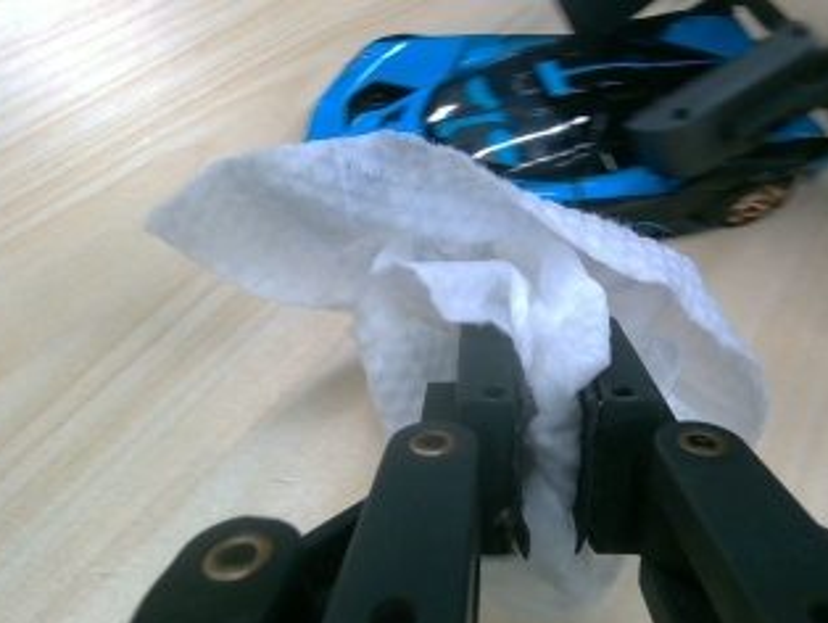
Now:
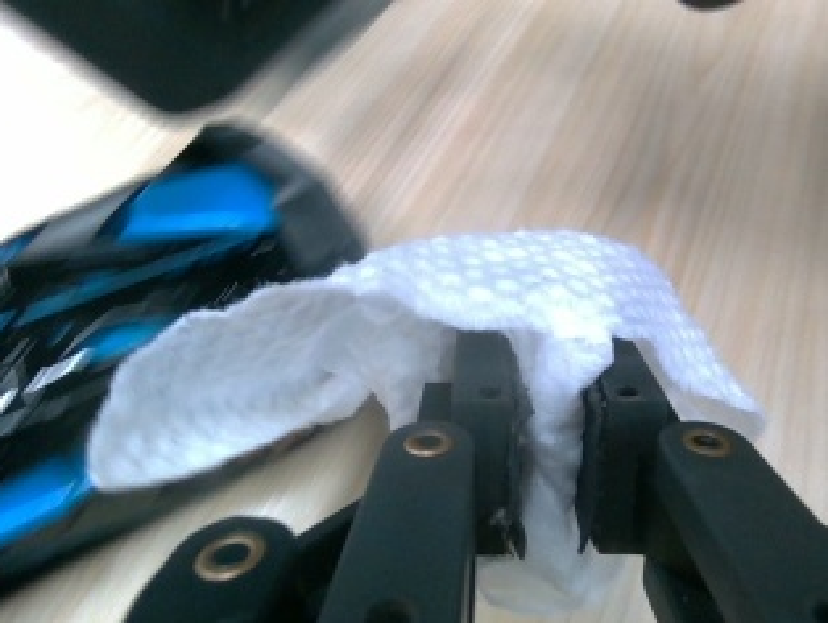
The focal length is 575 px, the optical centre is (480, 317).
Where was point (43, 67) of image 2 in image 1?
out of view
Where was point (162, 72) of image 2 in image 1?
moved
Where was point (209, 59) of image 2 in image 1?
moved
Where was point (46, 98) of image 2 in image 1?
out of view
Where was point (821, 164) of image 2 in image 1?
out of view
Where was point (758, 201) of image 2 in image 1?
out of view
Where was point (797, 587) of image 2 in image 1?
on the gripper
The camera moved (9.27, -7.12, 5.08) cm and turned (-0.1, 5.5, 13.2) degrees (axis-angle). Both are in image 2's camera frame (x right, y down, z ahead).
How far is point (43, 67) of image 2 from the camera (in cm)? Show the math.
Same point in image 1: out of view, so can't triangulate
Depth by eye ≈ 17.5 cm
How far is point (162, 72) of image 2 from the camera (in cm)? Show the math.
Same point in image 1: it moved, so can't triangulate
Depth by eye ≈ 6.9 cm
